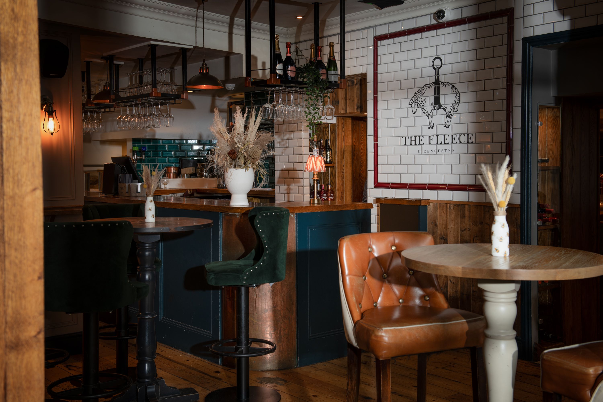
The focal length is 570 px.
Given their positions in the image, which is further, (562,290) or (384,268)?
(562,290)

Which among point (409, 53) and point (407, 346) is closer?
point (407, 346)

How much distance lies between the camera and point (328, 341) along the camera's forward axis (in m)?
4.20

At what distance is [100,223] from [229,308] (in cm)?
157

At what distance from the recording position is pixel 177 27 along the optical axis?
575cm

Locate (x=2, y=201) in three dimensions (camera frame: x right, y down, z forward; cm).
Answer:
(-57, 0, 109)

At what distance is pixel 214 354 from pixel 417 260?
1913 millimetres

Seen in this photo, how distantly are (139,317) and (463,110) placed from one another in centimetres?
310

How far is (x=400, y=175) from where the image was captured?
17.4 ft

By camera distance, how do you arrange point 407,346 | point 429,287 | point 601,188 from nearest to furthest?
point 407,346, point 429,287, point 601,188

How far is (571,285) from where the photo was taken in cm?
442

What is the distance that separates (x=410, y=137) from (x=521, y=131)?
1101mm

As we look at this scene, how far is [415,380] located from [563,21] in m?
2.74

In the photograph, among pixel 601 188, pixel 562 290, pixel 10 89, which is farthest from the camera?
pixel 601 188

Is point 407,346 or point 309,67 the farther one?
point 309,67

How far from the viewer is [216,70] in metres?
7.30

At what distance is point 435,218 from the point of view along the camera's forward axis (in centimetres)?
498

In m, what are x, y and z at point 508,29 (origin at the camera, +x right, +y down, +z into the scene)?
(1.62, -1.34, 4.41)

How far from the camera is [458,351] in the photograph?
436 cm

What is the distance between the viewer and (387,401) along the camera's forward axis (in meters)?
2.40

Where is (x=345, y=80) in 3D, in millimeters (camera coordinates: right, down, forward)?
(385, -1046, 4918)

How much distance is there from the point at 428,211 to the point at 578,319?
4.79 feet

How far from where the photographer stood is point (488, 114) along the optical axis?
4613 millimetres
